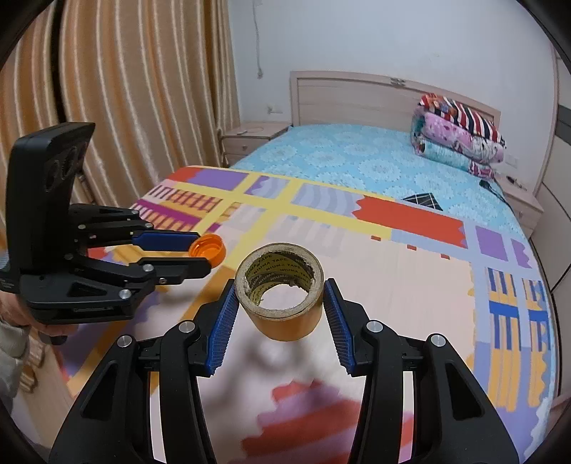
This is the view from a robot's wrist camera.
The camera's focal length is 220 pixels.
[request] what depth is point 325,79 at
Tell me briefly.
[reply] Around 145 centimeters.
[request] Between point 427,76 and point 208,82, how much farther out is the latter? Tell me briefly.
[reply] 35 centimeters behind.
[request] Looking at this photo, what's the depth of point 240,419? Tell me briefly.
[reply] 13 centimeters or so.
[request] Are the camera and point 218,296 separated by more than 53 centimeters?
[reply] no
